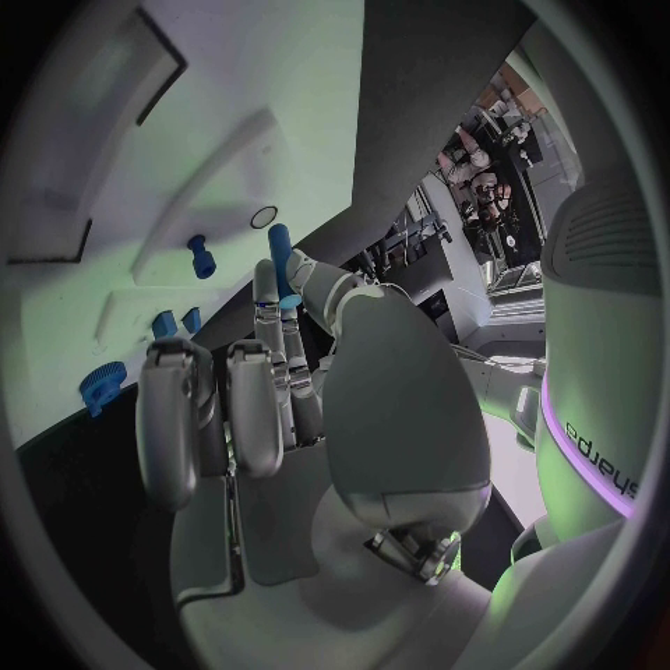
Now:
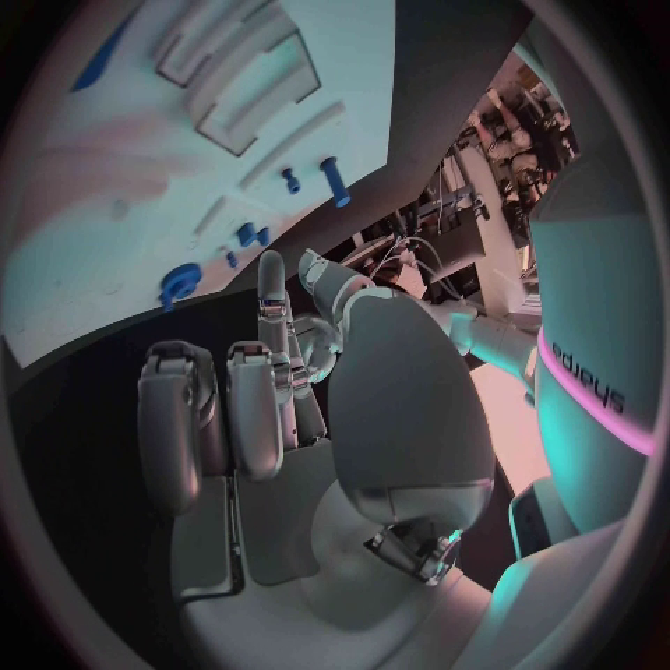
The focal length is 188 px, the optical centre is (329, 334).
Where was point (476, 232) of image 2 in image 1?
[442, 257]
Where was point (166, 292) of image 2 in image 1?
[88, 397]
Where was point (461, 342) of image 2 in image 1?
hidden
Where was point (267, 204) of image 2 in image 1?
[184, 285]
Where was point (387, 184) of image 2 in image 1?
[352, 227]
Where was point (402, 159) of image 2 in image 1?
[370, 197]
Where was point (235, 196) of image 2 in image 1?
[128, 288]
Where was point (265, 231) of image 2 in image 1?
[194, 312]
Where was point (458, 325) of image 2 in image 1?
hidden
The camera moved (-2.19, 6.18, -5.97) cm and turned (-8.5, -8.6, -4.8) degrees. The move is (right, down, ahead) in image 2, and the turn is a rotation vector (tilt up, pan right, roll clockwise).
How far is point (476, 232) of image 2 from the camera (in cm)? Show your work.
Same point in image 1: (442, 257)
Lens distortion: too large to triangulate
Depth by eye ≈ 114.0 cm
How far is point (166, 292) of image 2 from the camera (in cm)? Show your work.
Same point in image 1: (88, 397)
Lens distortion: too large to triangulate
Depth by eye ≈ 19.5 cm
